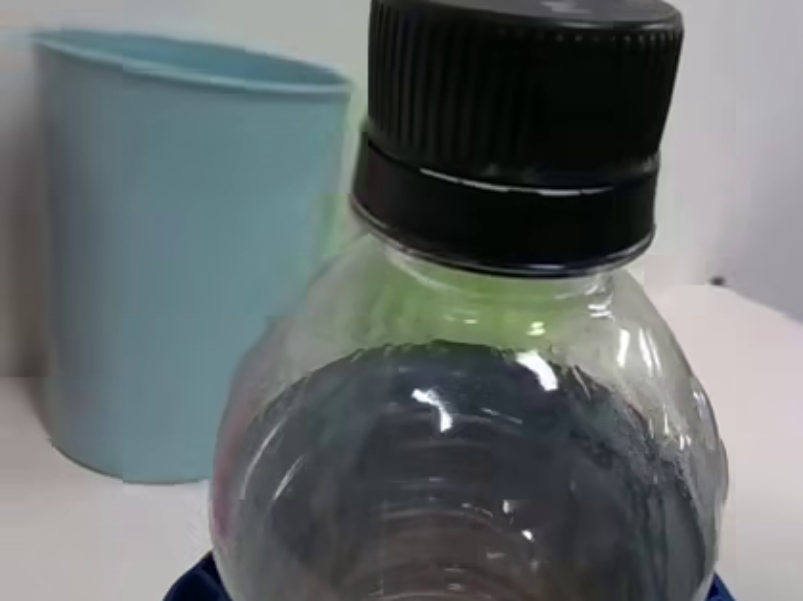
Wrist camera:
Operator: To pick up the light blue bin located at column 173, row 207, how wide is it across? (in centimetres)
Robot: ~13.8 cm
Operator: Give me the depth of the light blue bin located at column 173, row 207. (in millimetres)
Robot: ~354 mm
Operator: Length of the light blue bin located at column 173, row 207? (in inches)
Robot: ~10.3 in
